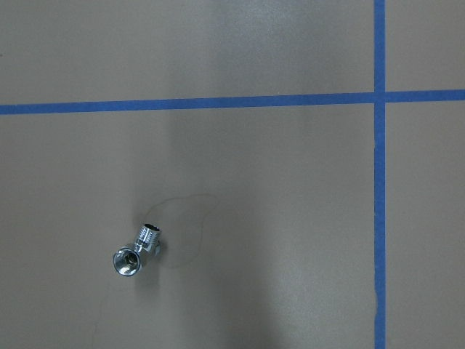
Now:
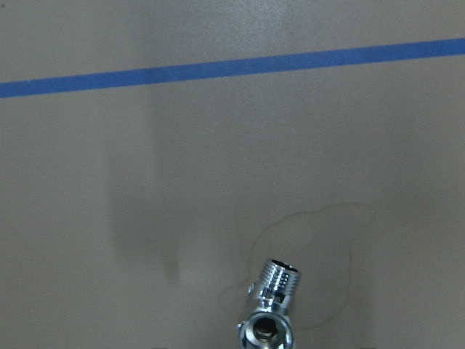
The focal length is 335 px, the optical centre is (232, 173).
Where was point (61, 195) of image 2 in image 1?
[33, 178]
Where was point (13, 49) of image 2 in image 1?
[6, 83]
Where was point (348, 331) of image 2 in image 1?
[198, 270]
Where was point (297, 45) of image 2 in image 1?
[180, 93]
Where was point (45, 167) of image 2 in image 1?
[24, 159]
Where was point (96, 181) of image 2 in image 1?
[54, 170]
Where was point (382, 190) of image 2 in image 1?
[225, 187]
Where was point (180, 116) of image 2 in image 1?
[106, 133]
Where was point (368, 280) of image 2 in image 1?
[212, 241]
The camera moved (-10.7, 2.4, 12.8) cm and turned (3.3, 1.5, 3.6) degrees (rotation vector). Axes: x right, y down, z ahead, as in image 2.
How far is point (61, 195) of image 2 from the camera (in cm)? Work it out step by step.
In image 1: (33, 178)
Lens distortion: small
Corrected for the turn = (33, 178) rotated by (-3.3, -1.5, -3.6) degrees = (22, 211)
Shift in x = 22 − 61 = -39 px
Pixels from centre = 22 − 232 = -210 px
Depth = (focal length × move right − pixels from centre × move ahead) / shift = (335 × (-10.7) − (-210) × 12.8) / (-39) = (-3584.5 − (-2688)) / (-39) = -896.5 / (-39) = 23.0 cm
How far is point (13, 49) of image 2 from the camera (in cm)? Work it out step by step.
In image 1: (6, 83)
Lens distortion: small
Corrected for the turn = (6, 83) rotated by (-3.3, -1.5, -3.6) degrees = (-9, 117)
Shift in y = 117 − 49 = 68 px
Pixels from centre = 117 − 173 = -56 px
Depth = (focal length × move down − pixels from centre × move ahead) / shift = (335 × 2.4 − (-56) × 12.8) / 68 = (804 − (-716.8)) / 68 = 1520.8 / 68 = 22.4 cm
